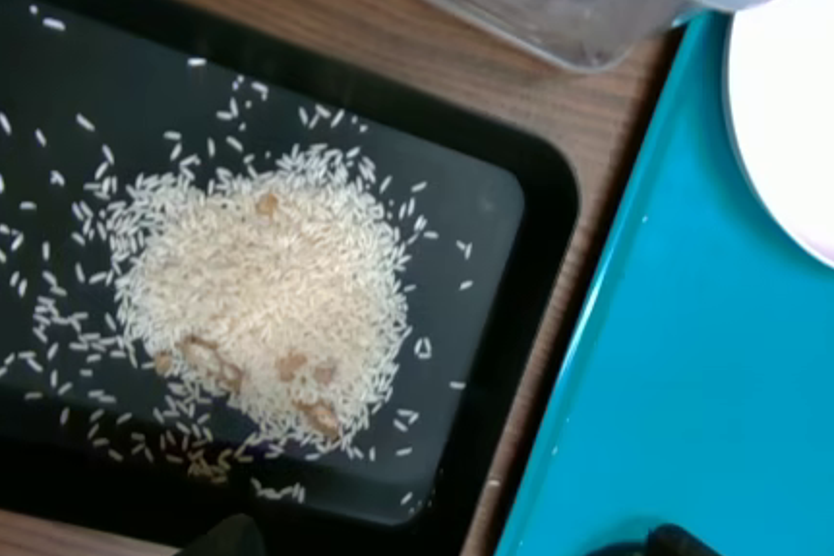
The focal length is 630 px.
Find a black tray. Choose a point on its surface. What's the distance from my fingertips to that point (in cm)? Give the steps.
Where the fingertips would meet: pixel (450, 550), depth ~ 9.5 cm
Black tray: pixel (366, 539), depth ~ 27.5 cm
Ahead = object depth - fingertip depth = 27.5 - 9.5 = 18.0 cm
Right of the fingertips ~ -3.8 cm
Down from the fingertips ~ 5.9 cm
Straight-line distance = sqrt(ahead**2 + right**2 + down**2) = sqrt(18.0**2 + (-3.8)**2 + 5.9**2) = 19.3 cm
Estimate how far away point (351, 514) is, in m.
0.28
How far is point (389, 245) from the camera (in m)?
0.26
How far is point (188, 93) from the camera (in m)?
0.24
